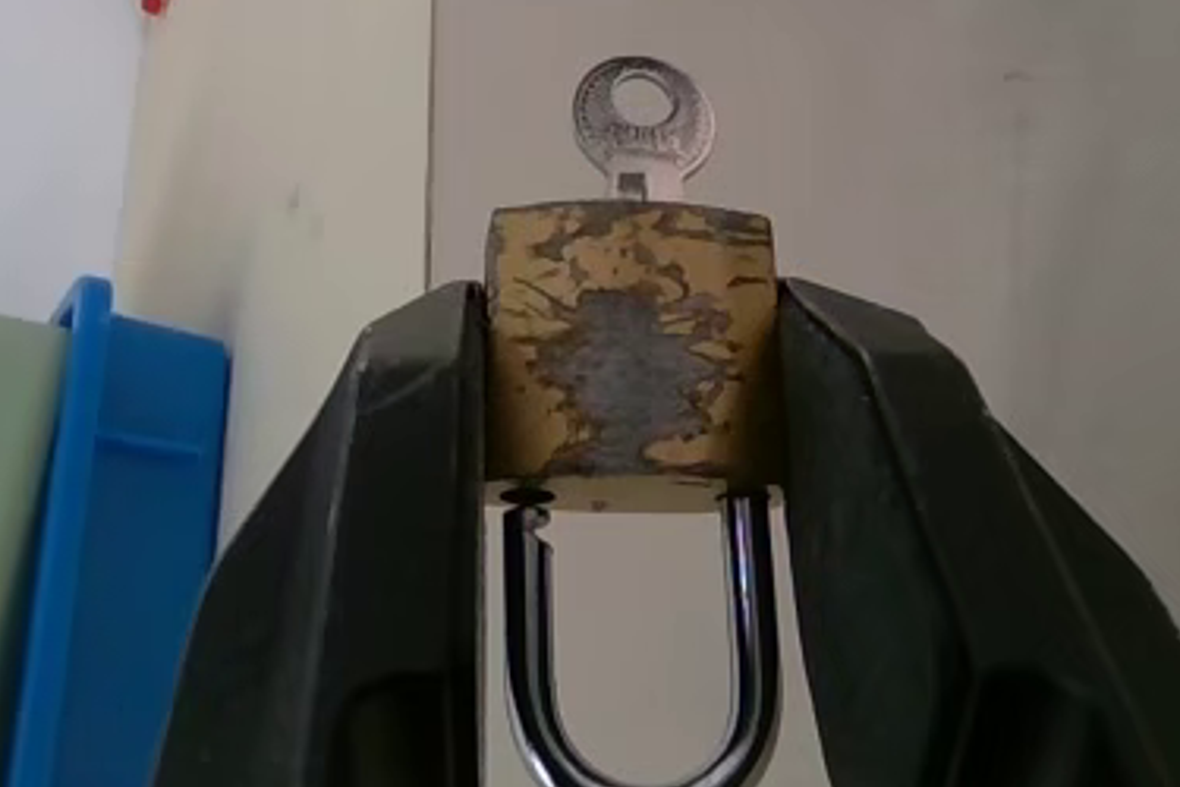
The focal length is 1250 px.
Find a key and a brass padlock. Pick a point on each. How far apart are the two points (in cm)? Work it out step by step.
Key: at (634, 121), depth ≈ 10.8 cm
Brass padlock: at (627, 376), depth ≈ 9.2 cm
Offset across the image ≈ 2.1 cm
Depth offset = 10.8 - 9.2 = 1.6 cm
Straight-line distance = sqrt(offset across the image^2 + depth offset^2) = sqrt(2.1^2 + 1.6^2) = 2.6 cm
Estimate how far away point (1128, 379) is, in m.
0.148
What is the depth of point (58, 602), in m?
0.399
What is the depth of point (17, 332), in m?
0.442
